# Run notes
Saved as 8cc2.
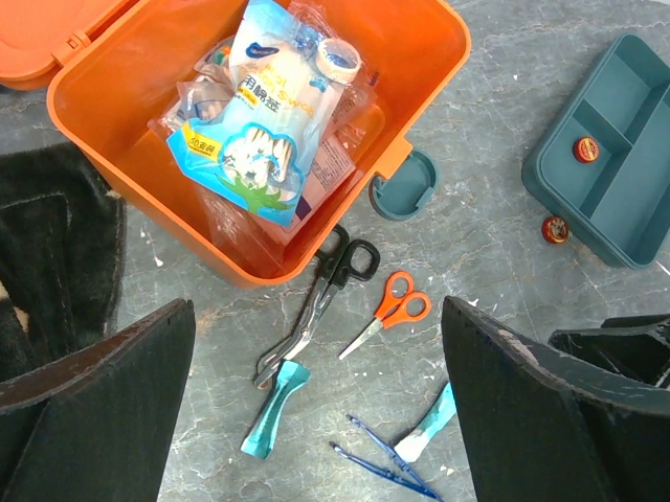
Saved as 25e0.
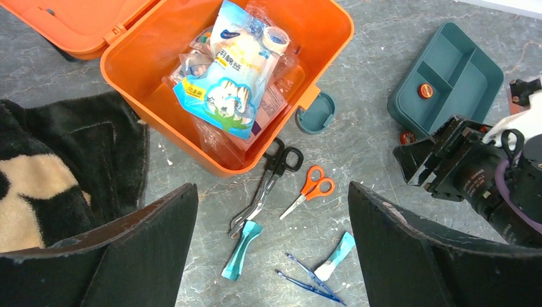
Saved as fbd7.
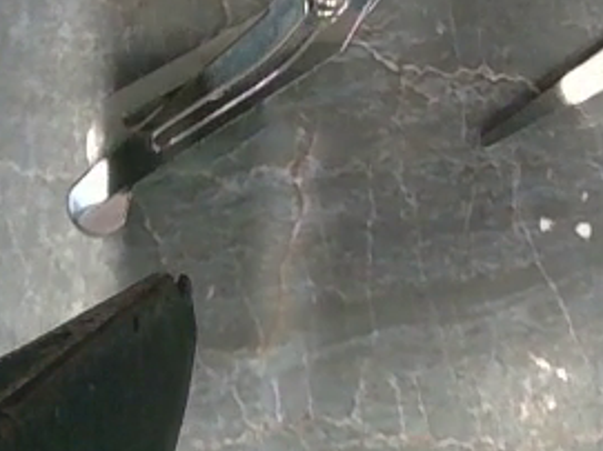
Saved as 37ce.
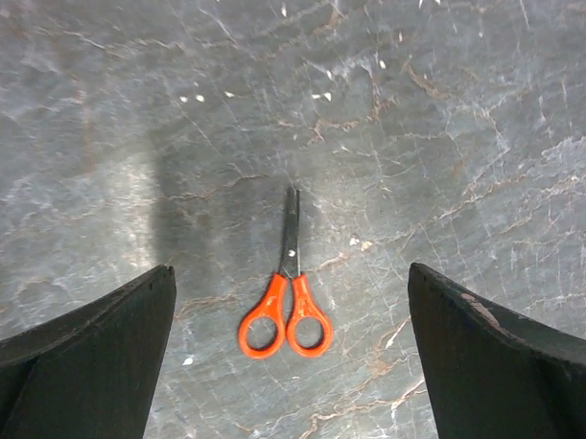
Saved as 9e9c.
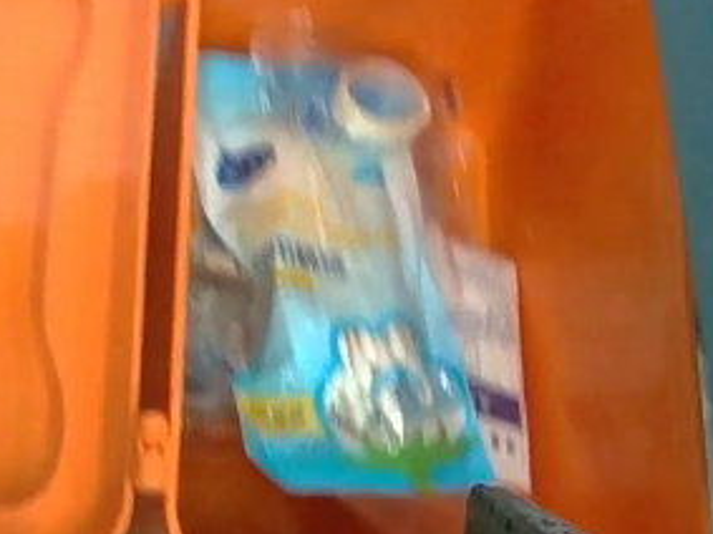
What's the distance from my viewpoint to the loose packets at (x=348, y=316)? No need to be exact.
About 0.37 metres
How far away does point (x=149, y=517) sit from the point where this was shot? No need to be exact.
About 0.29 metres
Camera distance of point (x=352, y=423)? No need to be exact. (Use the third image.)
About 0.18 metres
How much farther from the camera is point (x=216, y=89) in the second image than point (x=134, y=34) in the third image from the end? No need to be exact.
0.12 metres
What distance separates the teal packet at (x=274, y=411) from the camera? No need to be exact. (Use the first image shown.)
About 0.34 metres
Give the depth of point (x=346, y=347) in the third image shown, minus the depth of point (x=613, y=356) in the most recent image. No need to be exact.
-0.20 metres
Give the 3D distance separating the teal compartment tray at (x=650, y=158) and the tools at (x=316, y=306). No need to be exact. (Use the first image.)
About 0.40 metres
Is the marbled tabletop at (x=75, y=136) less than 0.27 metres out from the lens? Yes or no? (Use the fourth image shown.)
Yes
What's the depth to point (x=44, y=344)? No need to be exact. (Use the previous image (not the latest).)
About 0.08 metres
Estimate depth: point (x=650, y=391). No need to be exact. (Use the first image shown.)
About 0.08 metres
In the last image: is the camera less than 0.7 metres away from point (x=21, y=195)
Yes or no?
Yes
